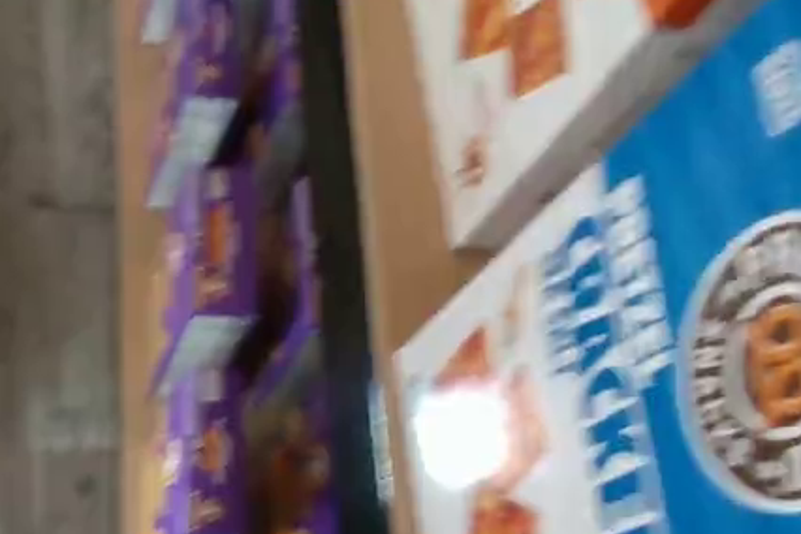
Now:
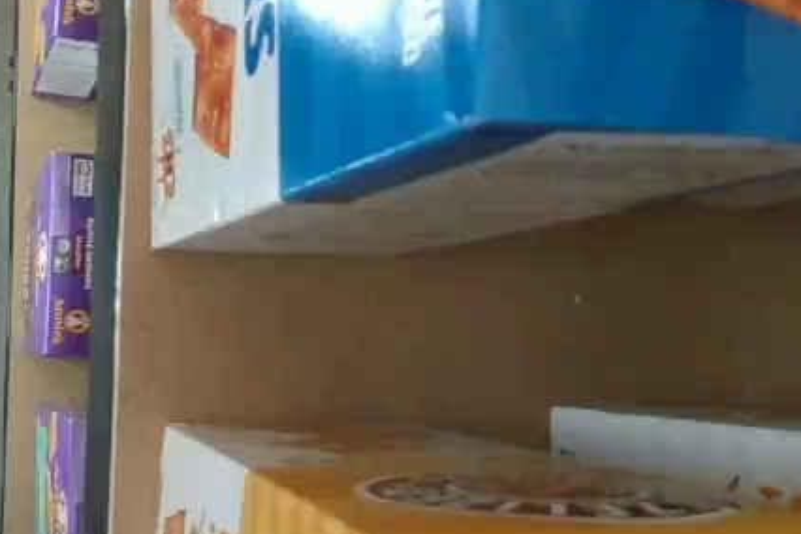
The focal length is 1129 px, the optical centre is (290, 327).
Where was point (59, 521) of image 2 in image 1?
out of view
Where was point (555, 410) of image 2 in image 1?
out of view
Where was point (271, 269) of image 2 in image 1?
out of view
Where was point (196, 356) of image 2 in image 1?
out of view
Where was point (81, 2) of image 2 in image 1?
[205, 515]
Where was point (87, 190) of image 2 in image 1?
out of view
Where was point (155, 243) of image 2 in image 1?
out of view
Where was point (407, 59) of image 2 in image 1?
out of view
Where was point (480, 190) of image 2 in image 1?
out of view
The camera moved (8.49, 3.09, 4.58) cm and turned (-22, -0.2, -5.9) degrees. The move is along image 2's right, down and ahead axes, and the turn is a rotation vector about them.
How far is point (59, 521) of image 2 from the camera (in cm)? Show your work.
Same point in image 1: out of view, so can't triangulate
Depth by eye ≈ 80.7 cm
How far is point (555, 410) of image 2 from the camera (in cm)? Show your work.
Same point in image 1: out of view, so can't triangulate
Depth by eye ≈ 35.7 cm
